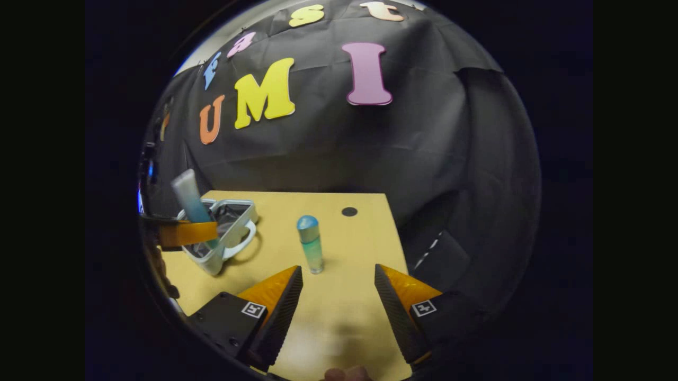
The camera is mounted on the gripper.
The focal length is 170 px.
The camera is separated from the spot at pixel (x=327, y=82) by 19.5 inches.
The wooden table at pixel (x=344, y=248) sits 17.4 inches from the camera.
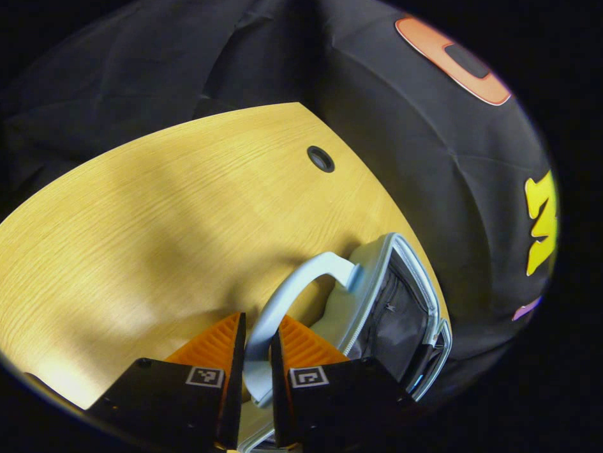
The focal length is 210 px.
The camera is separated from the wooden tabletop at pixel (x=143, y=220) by 4.5 inches.
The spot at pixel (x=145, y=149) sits 5.1 inches from the camera.
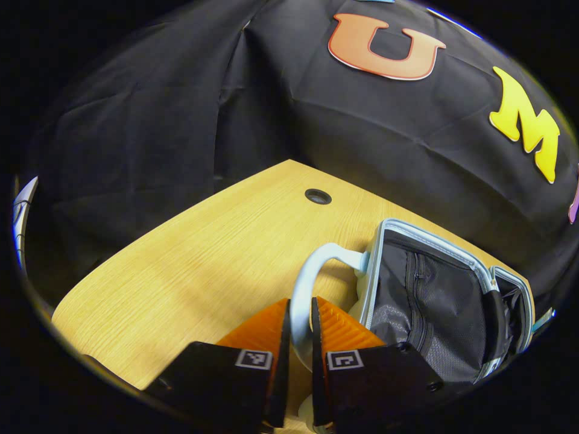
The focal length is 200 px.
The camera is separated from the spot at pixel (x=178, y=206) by 19.0 inches.
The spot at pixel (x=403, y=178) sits 12.9 inches from the camera.
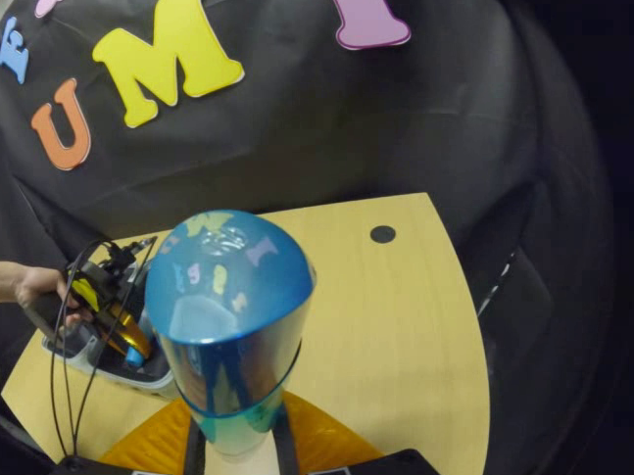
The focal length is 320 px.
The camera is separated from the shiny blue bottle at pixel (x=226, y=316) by 2.1 inches.
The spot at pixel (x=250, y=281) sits 2.2 inches from the camera.
